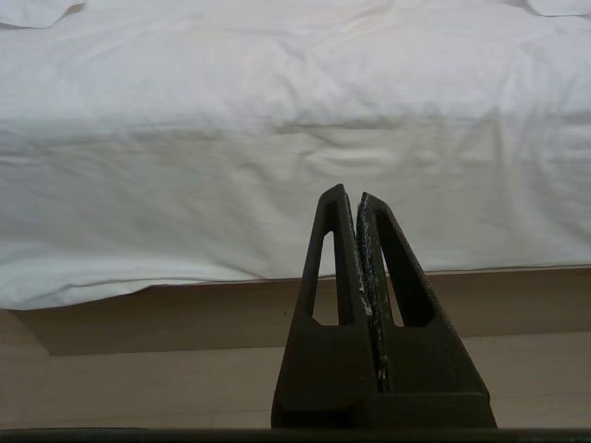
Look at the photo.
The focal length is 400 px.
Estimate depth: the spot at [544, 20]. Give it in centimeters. 53.8 cm.
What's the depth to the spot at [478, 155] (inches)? 17.3 in.
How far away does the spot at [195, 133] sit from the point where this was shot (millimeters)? 449 mm.
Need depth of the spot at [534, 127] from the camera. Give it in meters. 0.422 m.
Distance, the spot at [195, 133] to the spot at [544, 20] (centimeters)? 50.8 cm.
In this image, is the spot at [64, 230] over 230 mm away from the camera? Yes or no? Yes.
